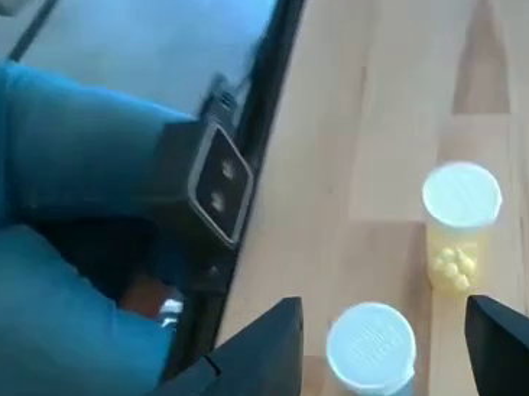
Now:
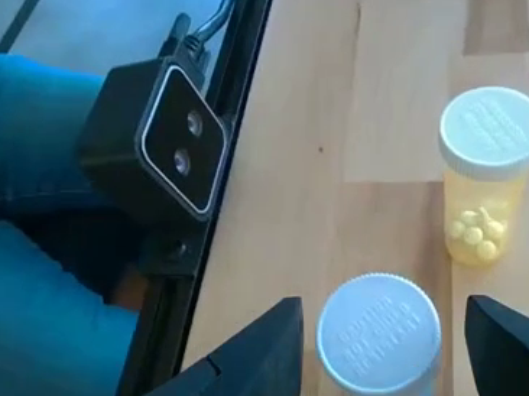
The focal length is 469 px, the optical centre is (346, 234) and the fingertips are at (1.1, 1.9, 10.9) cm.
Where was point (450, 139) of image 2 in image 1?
[429, 201]
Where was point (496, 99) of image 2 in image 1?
[465, 175]
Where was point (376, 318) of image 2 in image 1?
[370, 335]
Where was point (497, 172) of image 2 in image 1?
[465, 228]
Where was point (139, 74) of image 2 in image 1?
[189, 131]
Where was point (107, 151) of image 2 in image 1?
[162, 192]
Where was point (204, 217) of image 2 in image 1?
[233, 246]
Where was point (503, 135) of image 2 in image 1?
[469, 202]
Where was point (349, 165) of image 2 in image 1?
[352, 205]
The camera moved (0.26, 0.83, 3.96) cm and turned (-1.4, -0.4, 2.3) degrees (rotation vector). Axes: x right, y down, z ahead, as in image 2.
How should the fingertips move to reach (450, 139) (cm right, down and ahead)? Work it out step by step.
Same point in image 1: (429, 201)
Lens distortion: small
Corrected for the turn = (429, 201) rotated by (1.4, 0.4, -2.3) degrees = (431, 186)
Shift in y = 186 − 139 = 47 px
Pixels from centre = 186 − 234 = -48 px
Depth = (focal length × move down − pixels from centre × move ahead) ÷ shift = (469 × 0.83 − (-48) × 3.96) ÷ 47 = (389.27 − (-190.08)) ÷ 47 = 579.35 ÷ 47 = 12.3 cm
Right of the camera = (x − centre x) × depth ÷ focal length = (450 − 346) × 12.3 ÷ 469 = 2.7 cm
Down from the camera = (y − centre y) × depth ÷ focal length = (139 − 234) × 12.3 ÷ 469 = -2.5 cm
Offset = (right, down, depth) − fingertips = (2.7, -2.5, 12.3) − (1.1, 1.9, 10.9) = (1.6, -4.4, 1.4) cm
Between the fingers? no
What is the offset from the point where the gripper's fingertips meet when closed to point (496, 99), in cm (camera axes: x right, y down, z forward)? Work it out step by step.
Same point in image 1: (465, 175)
Lens distortion: small
Corrected for the turn = (465, 175) rotated by (1.4, 0.4, -2.3) degrees = (466, 158)
Shift in y = 158 − 99 = 59 px
Pixels from centre = 158 − 234 = -76 px
Depth = (focal length × move down − pixels from centre × move ahead) ÷ shift = (469 × 0.83 − (-76) × 3.96) ÷ 59 = (389.27 − (-300.96)) ÷ 59 = 690.23 ÷ 59 = 11.7 cm
Right of the camera = (x − centre x) × depth ÷ focal length = (496 − 346) × 11.7 ÷ 469 = 3.7 cm
Down from the camera = (y − centre y) × depth ÷ focal length = (99 − 234) × 11.7 ÷ 469 = -3.4 cm
Offset = (right, down, depth) − fingertips = (3.7, -3.4, 11.7) − (1.1, 1.9, 10.9) = (2.6, -5.3, 0.8) cm
Between the fingers? no
